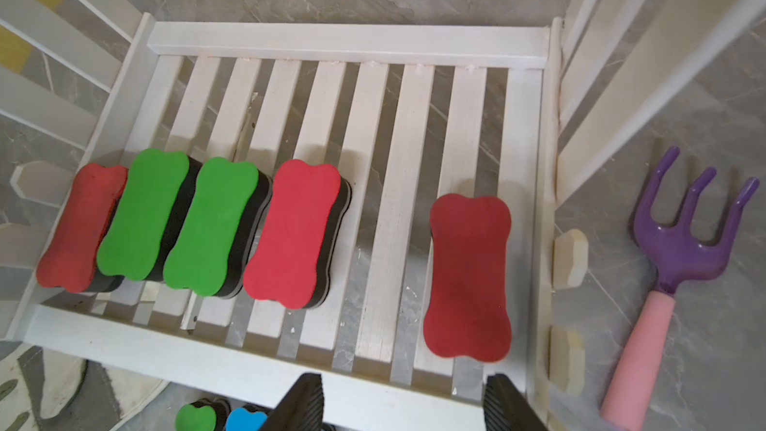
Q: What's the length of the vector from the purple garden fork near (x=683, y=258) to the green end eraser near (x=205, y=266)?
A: 348 mm
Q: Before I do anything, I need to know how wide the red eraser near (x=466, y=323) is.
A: 33 mm
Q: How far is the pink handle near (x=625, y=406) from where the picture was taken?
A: 237 mm
